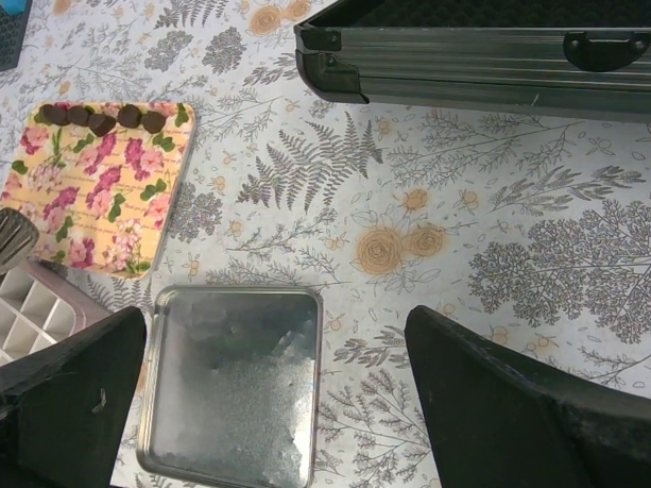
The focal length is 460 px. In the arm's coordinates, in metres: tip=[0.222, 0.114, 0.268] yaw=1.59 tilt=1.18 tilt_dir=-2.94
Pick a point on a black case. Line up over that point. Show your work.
Black case: at (599, 59)
Going straight down, the gripper lands at: (410, 358)
Gap right in the picture ~ 0.125 m
Gap up in the picture ~ 0.126 m
Picture right, in the arm's axes = (cos(yaw), sin(yaw)) = (cos(1.59), sin(1.59)) = (-0.019, 1.000)
Picture up, in the arm's axes = (-sin(yaw), cos(yaw)) = (-1.000, -0.019)
Move = gap right * picture right + gap up * picture up = 0.125 * (-0.019, 1.000) + 0.126 * (-1.000, -0.019) = (-0.128, 0.123) m
Goal = tip + move = (0.222, 0.114) + (-0.128, 0.123) = (0.094, 0.237) m
Length of the move = sqrt((-0.128)**2 + 0.123**2) = 0.178 m
Lined up to begin with (within 0.02 m)? 0.178 >= 0.02, so no
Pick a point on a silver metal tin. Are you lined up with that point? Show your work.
Silver metal tin: at (237, 335)
Going straight down, the gripper lands at: (410, 358)
Gap right in the picture ~ -0.164 m
Gap up in the picture ~ 0.027 m
Picture right, in the arm's axes = (cos(yaw), sin(yaw)) = (cos(1.59), sin(1.59)) = (-0.019, 1.000)
Picture up, in the arm's axes = (-sin(yaw), cos(yaw)) = (-1.000, -0.019)
Move = gap right * picture right + gap up * picture up = -0.164 * (-0.019, 1.000) + 0.027 * (-1.000, -0.019) = (-0.024, -0.165) m
Goal = tip + move = (0.222, 0.114) + (-0.024, -0.165) = (0.198, -0.051) m
Length of the move = sqrt((-0.024)**2 + (-0.165)**2) = 0.167 m
Lined up (within 0.02 m)? 0.167 >= 0.02, so no
